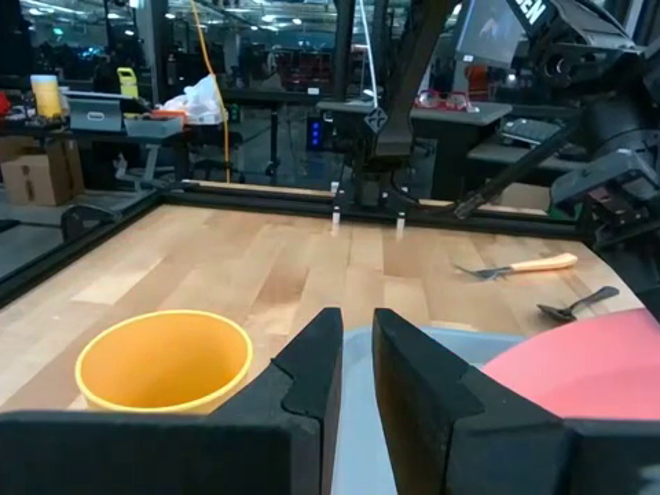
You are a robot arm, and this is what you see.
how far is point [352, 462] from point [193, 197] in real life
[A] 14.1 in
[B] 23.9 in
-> [B] 23.9 in
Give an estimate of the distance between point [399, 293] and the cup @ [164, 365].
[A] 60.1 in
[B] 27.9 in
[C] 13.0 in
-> [C] 13.0 in
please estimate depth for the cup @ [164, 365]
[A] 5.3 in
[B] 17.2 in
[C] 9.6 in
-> [C] 9.6 in
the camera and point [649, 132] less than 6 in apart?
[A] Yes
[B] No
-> [B] No
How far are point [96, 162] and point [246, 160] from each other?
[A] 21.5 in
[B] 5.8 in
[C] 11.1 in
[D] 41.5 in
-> [D] 41.5 in
